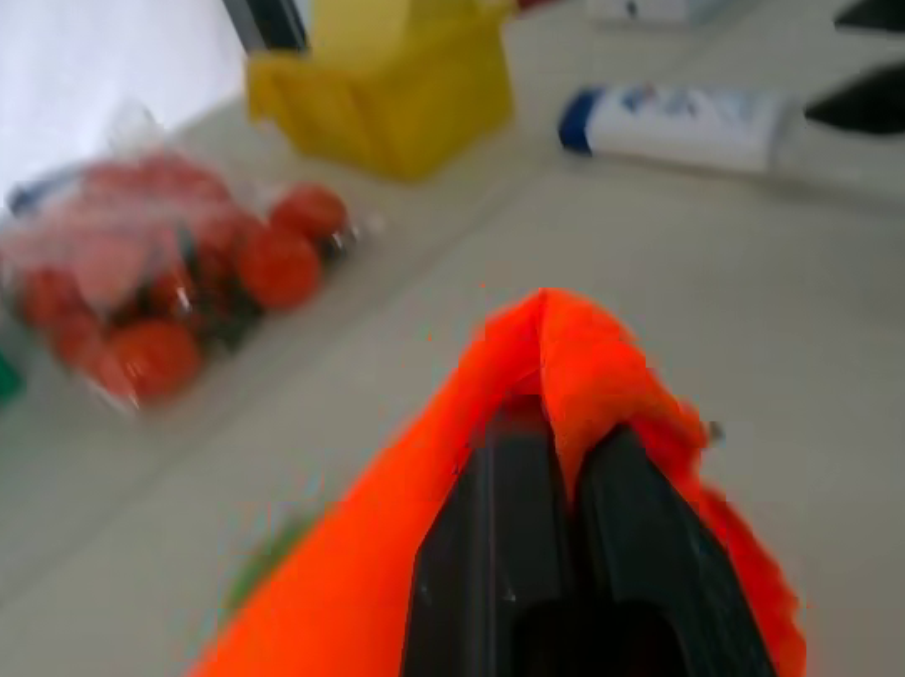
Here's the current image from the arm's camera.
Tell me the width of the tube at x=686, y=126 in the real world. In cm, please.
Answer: 4.0 cm
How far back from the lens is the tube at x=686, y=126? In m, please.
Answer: 0.331 m
